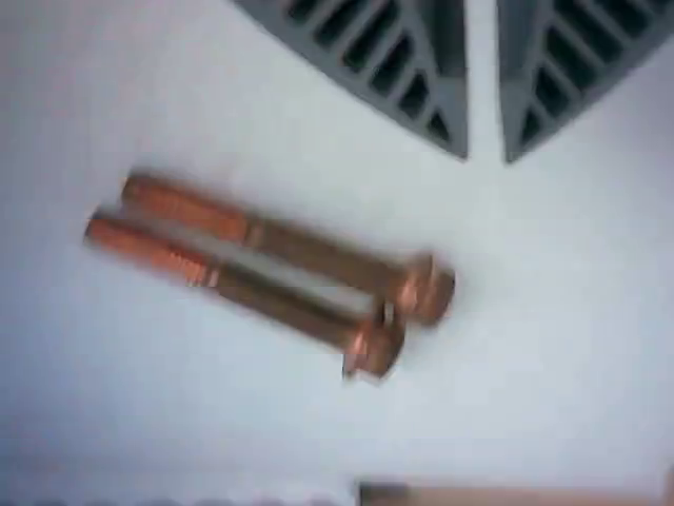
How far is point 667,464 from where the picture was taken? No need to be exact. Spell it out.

eighteen centimetres

